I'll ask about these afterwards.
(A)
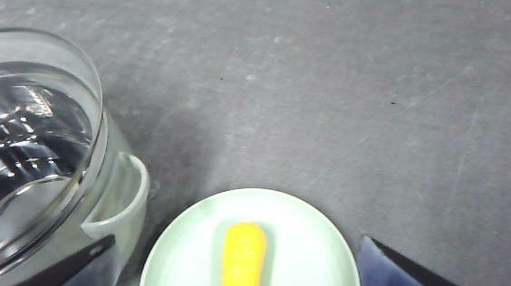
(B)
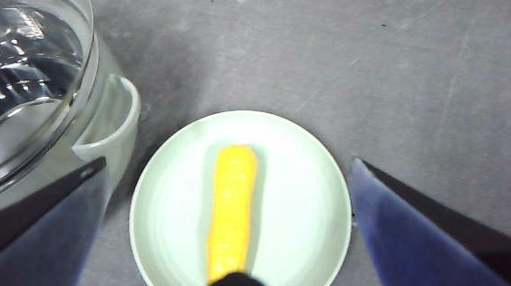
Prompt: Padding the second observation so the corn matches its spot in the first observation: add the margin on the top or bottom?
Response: top

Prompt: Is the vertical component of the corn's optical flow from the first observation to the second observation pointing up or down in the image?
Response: up

